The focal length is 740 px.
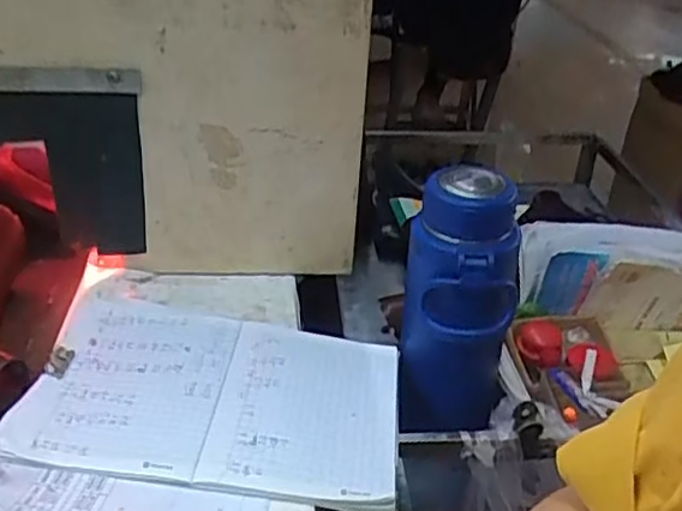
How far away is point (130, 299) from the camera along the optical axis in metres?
0.76

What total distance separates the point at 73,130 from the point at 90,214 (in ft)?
0.39

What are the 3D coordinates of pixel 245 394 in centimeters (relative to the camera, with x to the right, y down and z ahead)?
(-8.3, 12.1, 64.7)

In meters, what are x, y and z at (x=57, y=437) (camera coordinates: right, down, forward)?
(-0.226, 0.145, 0.586)

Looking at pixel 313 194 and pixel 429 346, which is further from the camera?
pixel 313 194

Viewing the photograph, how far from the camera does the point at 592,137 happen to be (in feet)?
4.15

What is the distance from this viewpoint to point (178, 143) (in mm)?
729

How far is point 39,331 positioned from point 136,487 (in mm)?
273

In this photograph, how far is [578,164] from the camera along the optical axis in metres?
1.34

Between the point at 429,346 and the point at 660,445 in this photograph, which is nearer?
the point at 660,445

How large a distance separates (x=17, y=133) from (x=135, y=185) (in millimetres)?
126

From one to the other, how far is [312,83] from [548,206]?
35.5 centimetres

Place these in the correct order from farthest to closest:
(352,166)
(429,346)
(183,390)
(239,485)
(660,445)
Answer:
(352,166) > (429,346) > (183,390) > (239,485) > (660,445)

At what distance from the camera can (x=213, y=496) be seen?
55.3cm

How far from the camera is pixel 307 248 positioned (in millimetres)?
817

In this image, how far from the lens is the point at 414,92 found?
232.2 centimetres

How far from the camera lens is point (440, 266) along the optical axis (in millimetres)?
645

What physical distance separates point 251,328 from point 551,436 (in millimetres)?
295

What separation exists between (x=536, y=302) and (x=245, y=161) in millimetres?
349

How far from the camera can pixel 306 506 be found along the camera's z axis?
0.56 metres

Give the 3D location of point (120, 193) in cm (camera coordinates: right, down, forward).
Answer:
(-23.8, -6.7, 79.8)

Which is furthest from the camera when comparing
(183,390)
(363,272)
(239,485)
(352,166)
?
(363,272)

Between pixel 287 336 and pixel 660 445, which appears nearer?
pixel 660 445
